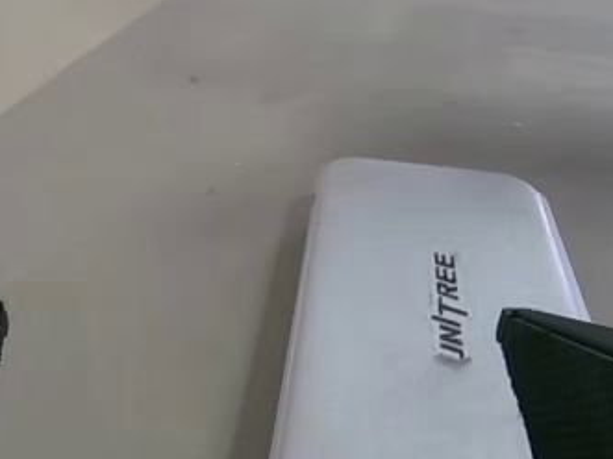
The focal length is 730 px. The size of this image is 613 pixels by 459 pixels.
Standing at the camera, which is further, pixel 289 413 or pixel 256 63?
pixel 256 63

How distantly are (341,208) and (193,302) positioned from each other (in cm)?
6.0

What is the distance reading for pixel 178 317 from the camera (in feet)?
0.756

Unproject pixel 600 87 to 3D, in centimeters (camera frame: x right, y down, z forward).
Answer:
(16.1, -7.8, 43.5)

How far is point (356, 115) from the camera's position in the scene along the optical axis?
0.379 m

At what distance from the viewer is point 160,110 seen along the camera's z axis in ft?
1.214

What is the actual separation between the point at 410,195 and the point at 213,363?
98mm

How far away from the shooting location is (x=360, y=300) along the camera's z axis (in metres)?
0.214

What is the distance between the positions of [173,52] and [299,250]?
212 millimetres

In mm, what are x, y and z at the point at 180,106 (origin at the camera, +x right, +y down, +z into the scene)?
(-65, -63, 376)

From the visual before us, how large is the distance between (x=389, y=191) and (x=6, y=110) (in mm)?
206

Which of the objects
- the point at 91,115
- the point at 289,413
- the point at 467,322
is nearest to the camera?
the point at 289,413

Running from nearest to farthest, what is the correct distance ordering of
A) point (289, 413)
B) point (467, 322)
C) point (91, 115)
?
point (289, 413)
point (467, 322)
point (91, 115)

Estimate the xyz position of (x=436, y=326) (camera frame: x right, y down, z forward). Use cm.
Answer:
(3.5, 2.7, 20.8)

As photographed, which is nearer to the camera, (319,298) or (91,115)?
(319,298)

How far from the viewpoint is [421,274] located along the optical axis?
0.229 metres

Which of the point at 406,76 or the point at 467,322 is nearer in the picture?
the point at 467,322

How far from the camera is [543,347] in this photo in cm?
9.6

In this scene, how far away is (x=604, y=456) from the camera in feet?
0.263

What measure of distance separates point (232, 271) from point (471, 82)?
8.95 inches

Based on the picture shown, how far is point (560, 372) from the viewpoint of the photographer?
9.1 centimetres

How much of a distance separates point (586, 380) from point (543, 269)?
162 mm

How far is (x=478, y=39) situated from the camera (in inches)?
19.07
